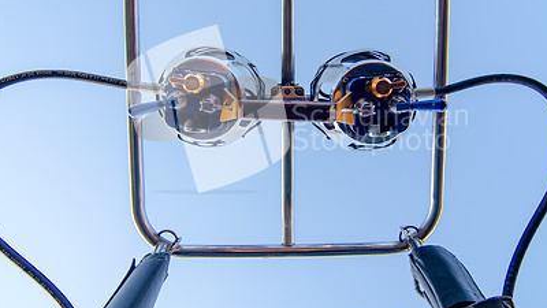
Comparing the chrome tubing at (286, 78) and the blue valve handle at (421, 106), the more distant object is the chrome tubing.
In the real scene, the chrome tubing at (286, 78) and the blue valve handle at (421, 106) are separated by 0.60 metres, point to point.
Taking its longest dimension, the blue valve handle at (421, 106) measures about 0.13 metres.
